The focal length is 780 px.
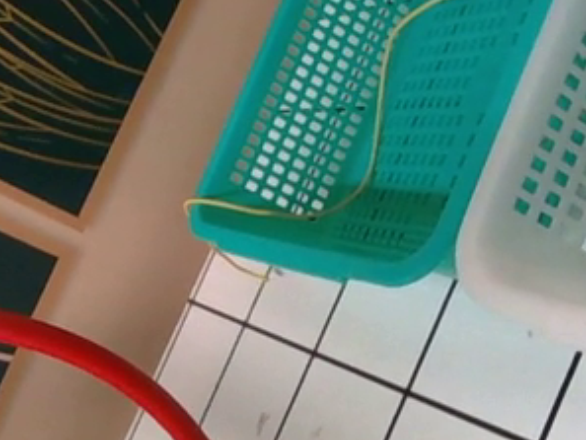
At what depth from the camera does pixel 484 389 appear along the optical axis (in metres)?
0.445

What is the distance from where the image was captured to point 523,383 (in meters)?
0.427

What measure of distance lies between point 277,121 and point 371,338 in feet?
0.592

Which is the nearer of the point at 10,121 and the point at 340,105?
the point at 340,105

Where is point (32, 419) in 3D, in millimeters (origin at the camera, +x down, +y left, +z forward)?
(196, 256, 733)

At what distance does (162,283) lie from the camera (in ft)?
2.611

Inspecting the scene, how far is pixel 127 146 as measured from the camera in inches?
30.17

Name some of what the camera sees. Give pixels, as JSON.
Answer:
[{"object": "red cable", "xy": [12, 332]}]

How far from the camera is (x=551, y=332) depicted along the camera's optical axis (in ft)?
1.012

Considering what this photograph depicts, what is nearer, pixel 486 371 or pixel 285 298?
pixel 486 371

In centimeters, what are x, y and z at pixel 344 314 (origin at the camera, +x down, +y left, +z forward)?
(6.8, -3.6, 56.1)

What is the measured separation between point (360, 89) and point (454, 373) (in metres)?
0.256

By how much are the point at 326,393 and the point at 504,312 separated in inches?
9.20

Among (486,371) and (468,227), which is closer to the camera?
(468,227)

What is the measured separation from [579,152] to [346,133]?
0.871 ft

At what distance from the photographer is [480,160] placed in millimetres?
376

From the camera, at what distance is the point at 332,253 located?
0.427 m

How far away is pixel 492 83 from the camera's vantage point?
21.53 inches
